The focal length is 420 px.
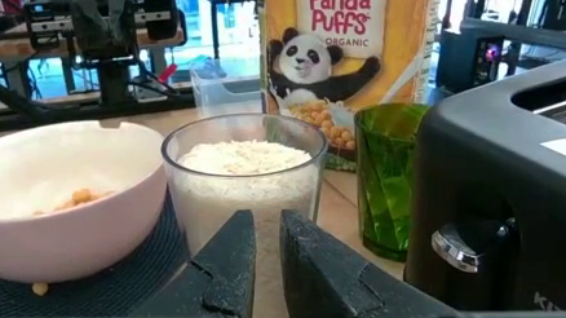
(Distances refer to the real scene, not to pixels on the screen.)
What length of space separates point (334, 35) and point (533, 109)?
266 millimetres

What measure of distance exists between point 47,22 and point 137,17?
10.9 cm

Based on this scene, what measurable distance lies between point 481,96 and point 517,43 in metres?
3.75

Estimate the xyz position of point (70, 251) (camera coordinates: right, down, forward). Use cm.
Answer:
(-14.4, 6.2, 27.0)

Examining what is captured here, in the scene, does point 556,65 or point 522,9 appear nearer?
point 556,65

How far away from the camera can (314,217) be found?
22.4 cm

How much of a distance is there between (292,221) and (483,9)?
4.65m

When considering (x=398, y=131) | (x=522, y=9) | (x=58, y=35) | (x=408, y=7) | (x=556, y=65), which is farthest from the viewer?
(x=522, y=9)

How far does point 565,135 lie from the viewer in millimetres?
172

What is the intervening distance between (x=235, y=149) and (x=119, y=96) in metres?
0.52

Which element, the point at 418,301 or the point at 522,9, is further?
the point at 522,9

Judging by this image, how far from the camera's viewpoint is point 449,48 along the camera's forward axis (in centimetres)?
363.7

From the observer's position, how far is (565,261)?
149mm

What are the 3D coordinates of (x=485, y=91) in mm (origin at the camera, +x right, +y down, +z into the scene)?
(98, -33, 218)

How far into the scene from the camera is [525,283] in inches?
6.50

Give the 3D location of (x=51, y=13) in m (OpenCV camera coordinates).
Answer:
(-0.281, -0.177, 0.482)

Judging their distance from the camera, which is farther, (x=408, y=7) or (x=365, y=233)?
(x=408, y=7)

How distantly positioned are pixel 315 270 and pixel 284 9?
1.401 ft

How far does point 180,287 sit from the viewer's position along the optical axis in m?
0.07

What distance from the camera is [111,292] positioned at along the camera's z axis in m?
0.32

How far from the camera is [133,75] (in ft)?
2.36

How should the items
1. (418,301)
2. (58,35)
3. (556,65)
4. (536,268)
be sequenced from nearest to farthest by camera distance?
(418,301)
(536,268)
(556,65)
(58,35)

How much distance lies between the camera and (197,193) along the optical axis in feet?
0.61
